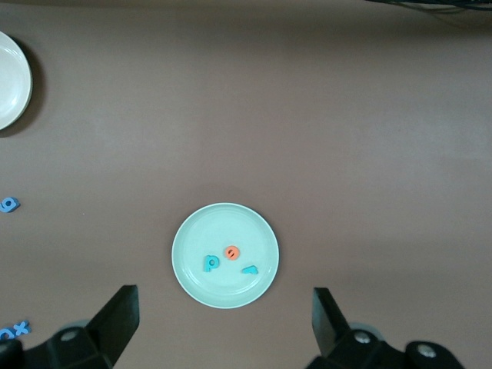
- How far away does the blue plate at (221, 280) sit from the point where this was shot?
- 56.9 cm.
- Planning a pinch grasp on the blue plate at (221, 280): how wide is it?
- About 19.9 cm.
